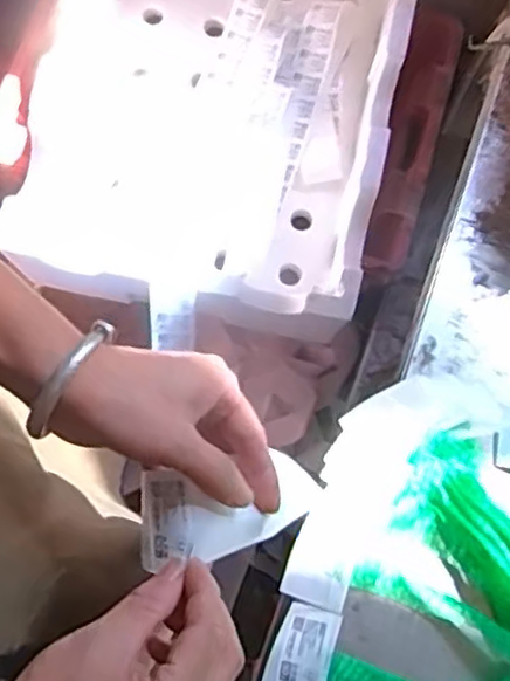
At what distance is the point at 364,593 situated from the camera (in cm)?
47.3

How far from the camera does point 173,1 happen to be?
3.796 feet

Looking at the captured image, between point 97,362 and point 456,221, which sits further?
point 456,221

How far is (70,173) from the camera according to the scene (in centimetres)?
107.6

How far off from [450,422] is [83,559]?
0.25 m

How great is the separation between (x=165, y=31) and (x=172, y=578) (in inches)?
38.71

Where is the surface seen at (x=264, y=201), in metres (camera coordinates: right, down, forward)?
(0.013, -0.197, 1.091)

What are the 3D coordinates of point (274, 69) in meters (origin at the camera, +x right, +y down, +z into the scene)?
(0.027, -0.391, 1.109)

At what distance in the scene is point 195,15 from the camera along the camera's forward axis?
1.15 metres

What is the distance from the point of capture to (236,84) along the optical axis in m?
1.12

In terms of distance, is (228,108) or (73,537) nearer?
(73,537)

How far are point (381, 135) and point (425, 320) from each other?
1.542 feet

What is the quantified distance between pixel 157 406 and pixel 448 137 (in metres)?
0.84

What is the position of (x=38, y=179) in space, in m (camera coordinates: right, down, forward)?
(-0.299, -0.221, 1.042)

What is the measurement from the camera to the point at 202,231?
108.2 centimetres

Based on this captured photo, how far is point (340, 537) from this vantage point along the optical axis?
0.48 m

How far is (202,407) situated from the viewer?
37.1cm

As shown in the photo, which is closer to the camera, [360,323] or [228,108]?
[228,108]

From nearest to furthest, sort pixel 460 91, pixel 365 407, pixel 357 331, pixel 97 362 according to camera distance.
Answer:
pixel 97 362
pixel 365 407
pixel 460 91
pixel 357 331

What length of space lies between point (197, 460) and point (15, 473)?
13.8 cm

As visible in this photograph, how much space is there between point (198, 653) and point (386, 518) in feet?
0.61

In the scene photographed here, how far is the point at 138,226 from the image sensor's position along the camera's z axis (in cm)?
107.9

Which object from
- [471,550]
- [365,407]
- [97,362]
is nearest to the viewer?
[97,362]
